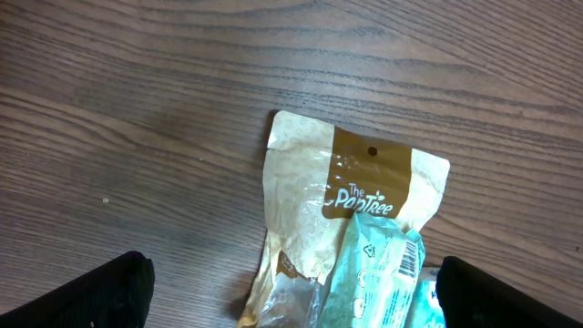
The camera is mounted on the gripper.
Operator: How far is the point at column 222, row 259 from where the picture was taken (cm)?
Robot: The camera is 23.8 centimetres from the point at column 222, row 259.
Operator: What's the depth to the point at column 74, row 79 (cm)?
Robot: Close to 19.7 centimetres.
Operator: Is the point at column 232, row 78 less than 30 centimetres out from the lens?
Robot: Yes
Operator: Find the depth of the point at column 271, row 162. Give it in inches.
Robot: I'd say 7.9 inches.
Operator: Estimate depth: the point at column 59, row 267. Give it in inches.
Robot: Around 8.8 inches.
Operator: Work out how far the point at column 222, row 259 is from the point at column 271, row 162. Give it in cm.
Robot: I'd say 9.6 centimetres.
